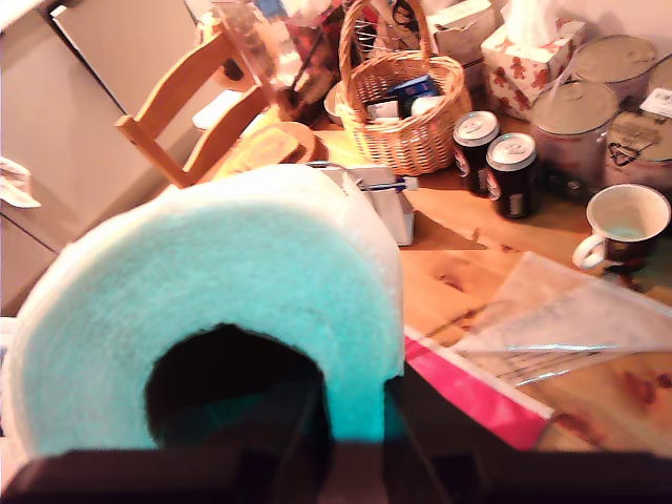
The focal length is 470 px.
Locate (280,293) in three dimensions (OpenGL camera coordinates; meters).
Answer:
(-0.013, -0.008, -0.096)

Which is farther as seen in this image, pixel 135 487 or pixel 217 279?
pixel 217 279

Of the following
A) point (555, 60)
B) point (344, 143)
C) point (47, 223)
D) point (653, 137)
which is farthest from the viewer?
point (47, 223)

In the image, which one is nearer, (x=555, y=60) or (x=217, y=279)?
(x=217, y=279)

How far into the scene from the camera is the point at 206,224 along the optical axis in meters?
0.09

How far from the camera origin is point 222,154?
102.3 cm

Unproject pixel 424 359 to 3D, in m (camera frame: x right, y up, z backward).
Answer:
(0.105, -0.135, -0.610)

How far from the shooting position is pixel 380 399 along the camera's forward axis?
0.10m

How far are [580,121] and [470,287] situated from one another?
0.816ft

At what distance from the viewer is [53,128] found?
2001 millimetres

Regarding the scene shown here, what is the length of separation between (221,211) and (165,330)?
0.03 meters

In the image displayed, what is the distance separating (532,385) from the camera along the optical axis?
551mm

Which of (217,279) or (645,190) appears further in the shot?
(645,190)

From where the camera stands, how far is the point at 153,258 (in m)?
0.09

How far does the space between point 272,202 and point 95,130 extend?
2383 millimetres

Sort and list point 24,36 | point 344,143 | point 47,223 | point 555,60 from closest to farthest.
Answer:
point 555,60 < point 344,143 < point 24,36 < point 47,223

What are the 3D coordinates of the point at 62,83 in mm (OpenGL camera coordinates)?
(-1162, 709, -1976)

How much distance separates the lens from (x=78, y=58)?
1998 millimetres

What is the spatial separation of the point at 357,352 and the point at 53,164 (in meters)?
2.34

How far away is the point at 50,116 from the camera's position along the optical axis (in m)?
1.98

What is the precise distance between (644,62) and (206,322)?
71.6 cm

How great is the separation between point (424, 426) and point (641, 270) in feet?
2.02

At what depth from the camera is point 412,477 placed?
0.09 m
